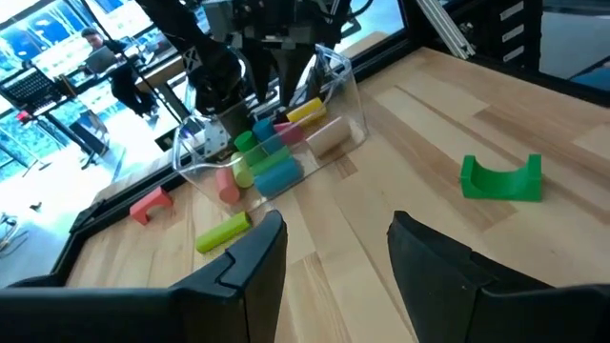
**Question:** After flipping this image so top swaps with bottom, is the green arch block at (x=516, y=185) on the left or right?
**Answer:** right

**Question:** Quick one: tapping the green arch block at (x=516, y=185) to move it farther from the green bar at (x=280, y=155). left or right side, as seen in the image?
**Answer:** left

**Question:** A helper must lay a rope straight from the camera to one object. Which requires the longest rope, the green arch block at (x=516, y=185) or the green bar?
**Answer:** the green bar

